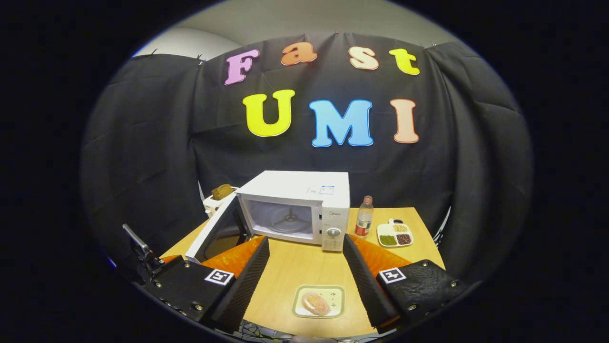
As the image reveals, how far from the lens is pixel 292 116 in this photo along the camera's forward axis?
80.7 cm

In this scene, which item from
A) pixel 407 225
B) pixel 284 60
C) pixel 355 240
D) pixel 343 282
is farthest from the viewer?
pixel 284 60

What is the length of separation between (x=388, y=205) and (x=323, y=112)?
2.422 ft

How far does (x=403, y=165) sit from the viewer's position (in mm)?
757

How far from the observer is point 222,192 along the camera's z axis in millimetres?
648

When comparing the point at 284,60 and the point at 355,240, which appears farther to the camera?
the point at 284,60

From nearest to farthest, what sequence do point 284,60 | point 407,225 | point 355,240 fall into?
1. point 355,240
2. point 407,225
3. point 284,60

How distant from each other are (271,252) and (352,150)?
69.7 cm

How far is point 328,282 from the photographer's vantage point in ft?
1.193

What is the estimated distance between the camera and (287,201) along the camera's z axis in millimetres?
478

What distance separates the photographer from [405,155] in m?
0.740

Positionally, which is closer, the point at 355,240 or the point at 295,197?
the point at 355,240

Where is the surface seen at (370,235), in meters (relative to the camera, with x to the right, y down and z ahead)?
(0.280, 0.294, 0.563)

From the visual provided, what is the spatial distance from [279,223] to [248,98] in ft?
2.739

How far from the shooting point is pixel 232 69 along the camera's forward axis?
0.738 m

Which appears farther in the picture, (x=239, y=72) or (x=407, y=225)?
(x=239, y=72)

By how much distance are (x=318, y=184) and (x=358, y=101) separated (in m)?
0.578

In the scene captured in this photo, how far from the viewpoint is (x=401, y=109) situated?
674 mm

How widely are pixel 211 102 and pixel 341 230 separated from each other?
115.3 centimetres

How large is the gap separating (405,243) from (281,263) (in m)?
0.487

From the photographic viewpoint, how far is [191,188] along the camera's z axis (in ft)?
2.951

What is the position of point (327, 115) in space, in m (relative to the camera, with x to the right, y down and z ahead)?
(0.122, -0.368, 0.773)

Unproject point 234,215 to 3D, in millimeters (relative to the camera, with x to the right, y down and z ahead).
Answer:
(-252, 162, 484)
